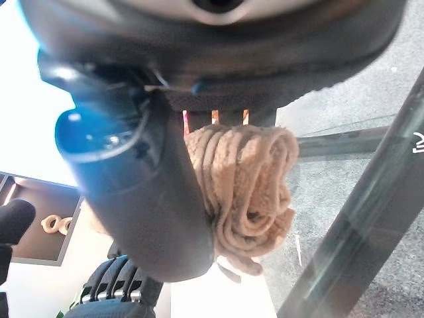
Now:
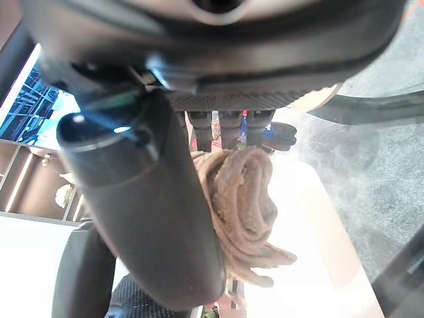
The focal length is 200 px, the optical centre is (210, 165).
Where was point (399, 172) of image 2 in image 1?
[314, 201]
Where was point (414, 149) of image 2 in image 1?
[325, 182]
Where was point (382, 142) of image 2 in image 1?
[302, 174]
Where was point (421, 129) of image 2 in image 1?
[329, 165]
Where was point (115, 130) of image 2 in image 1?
moved
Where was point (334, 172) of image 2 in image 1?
hidden
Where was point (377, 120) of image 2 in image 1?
[299, 156]
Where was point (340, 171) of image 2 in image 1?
hidden
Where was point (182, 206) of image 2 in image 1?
on the gripper
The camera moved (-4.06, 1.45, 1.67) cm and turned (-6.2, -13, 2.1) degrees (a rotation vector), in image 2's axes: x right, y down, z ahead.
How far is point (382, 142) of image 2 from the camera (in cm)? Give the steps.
Same point in image 1: (302, 174)
Lens distortion: small
Corrected for the turn = (302, 174) rotated by (6.2, 13, -2.1) degrees = (365, 147)
Parallax in x = 365 - 382 = -17 px
Pixels from centre = 365 - 210 = 155 px
Depth = (focal length × move right - pixels from centre × move ahead) / parallax = (200 × (-4.06) - 155 × 1.67) / (-17) = (-812 - 258.85) / (-17) = -1070.85 / (-17) = 63.0 cm
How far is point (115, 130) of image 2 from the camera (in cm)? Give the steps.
Same point in image 1: it moved, so can't triangulate
Estimated depth ≈ 5.3 cm
